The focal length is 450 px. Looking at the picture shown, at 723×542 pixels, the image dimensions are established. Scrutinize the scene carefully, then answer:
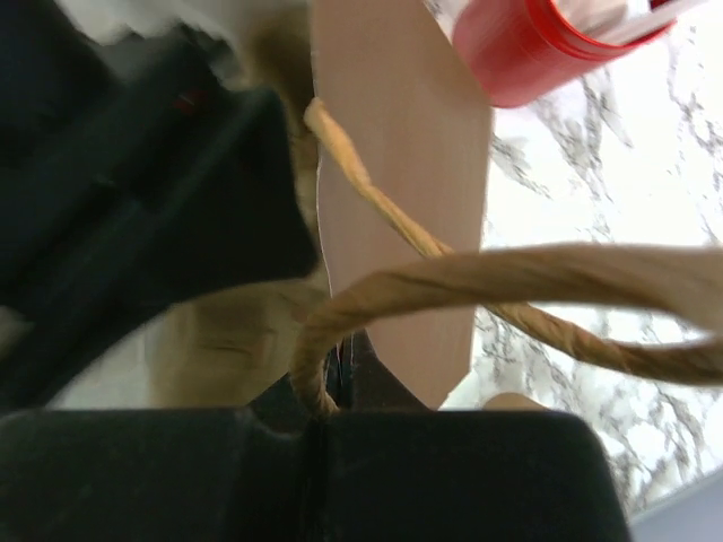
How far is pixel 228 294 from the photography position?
22.0cm

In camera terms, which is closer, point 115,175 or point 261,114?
point 115,175

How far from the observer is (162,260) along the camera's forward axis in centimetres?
11.5

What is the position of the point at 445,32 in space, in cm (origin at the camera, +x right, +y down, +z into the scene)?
(7.3, -21.7, 39.6)

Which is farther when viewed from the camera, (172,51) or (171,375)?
(171,375)

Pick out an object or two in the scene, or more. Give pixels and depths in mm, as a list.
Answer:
- red cup (531,45): 293 mm
- twisted paper handle (508,277): 47 mm

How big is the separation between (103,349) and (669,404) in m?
0.56

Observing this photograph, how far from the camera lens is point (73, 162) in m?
0.08

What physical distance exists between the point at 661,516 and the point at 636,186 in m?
0.37

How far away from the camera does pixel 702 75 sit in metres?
0.43

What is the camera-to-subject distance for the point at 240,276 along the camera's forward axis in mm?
145

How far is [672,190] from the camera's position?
445mm

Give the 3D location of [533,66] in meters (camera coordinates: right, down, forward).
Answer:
(0.121, -0.148, 0.313)

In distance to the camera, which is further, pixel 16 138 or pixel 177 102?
pixel 177 102

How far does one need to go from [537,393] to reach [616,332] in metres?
0.10

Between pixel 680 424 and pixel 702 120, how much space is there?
32.1cm

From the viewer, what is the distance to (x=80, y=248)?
0.298 feet

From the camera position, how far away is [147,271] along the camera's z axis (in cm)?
11.1
